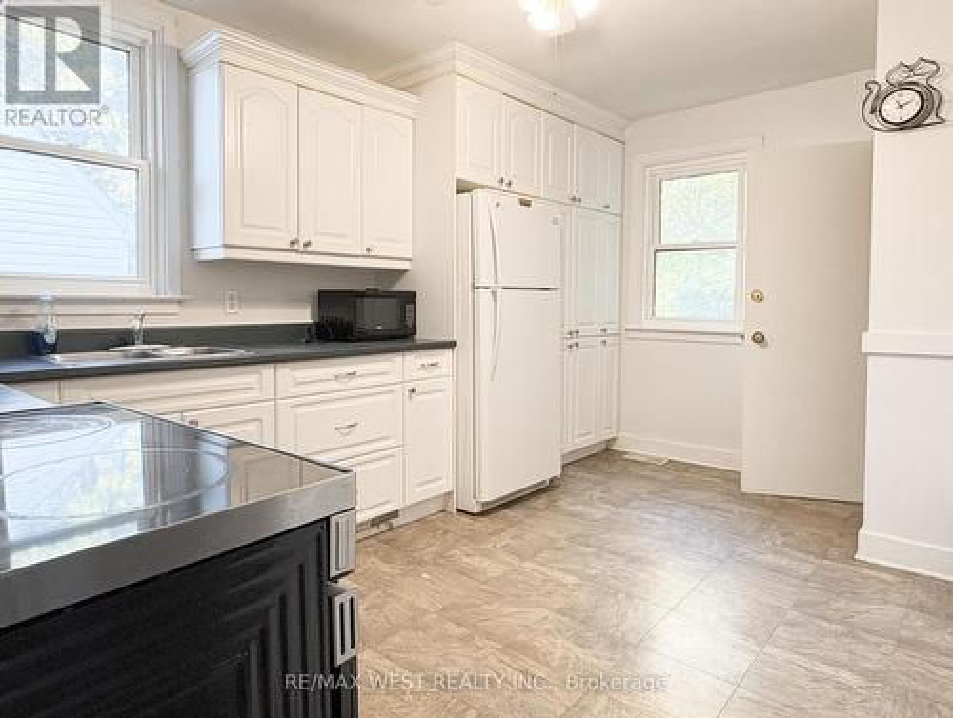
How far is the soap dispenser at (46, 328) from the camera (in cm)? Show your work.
Edge pixels: (47, 294), (43, 355)
Actual size: about 23.4 cm
Apparent size = sqrt((47 - 43)^2 + (355 - 294)^2) = 61 px
Focal length: about 620 px
Distance = focal length * actual size / apparent size = 620 * 23.4 / 61 = 237.8 cm
